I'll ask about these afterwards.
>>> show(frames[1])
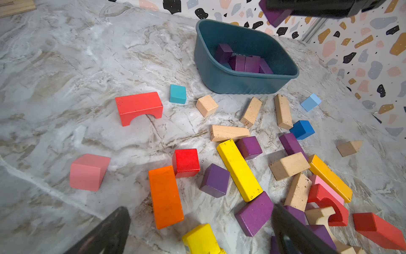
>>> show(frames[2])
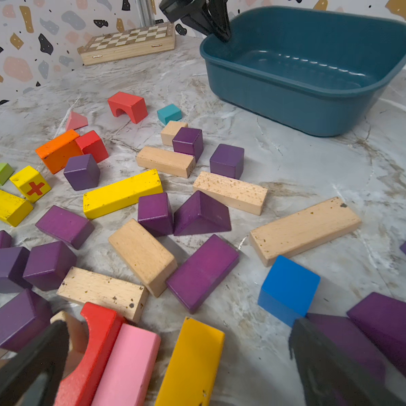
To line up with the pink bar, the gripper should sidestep left.
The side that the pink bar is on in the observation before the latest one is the right.
